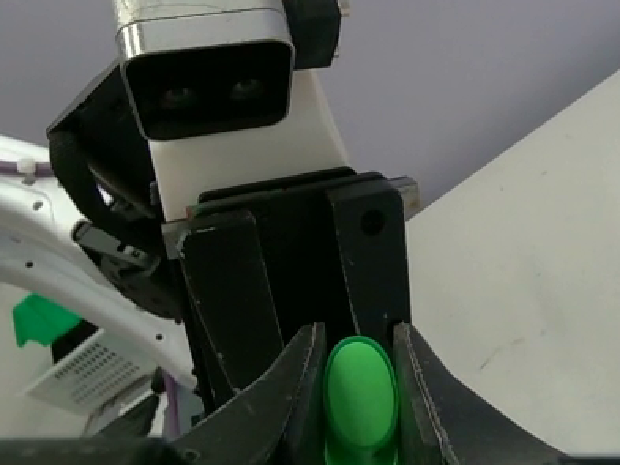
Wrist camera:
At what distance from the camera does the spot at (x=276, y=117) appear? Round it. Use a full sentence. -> The spot at (x=276, y=117) has a depth from the camera of 18 cm.
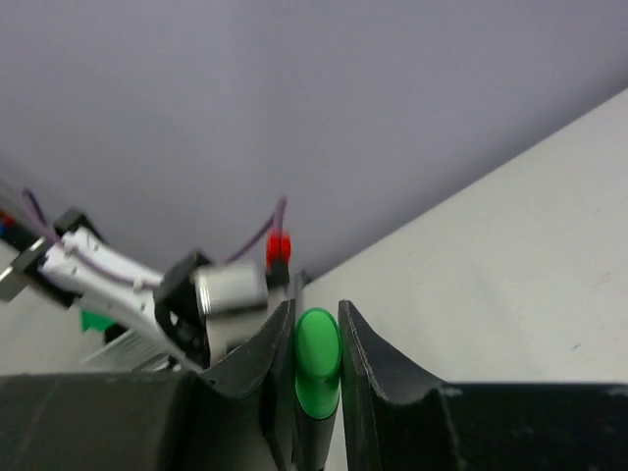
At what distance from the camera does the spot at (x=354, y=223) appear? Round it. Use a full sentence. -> The spot at (x=354, y=223) has a depth from the camera of 77 cm.
